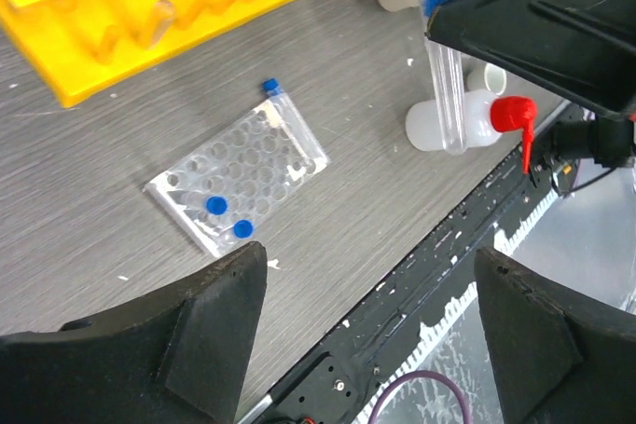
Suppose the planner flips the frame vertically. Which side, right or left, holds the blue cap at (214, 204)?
Left.

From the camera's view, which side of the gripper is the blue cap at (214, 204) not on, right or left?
Right.

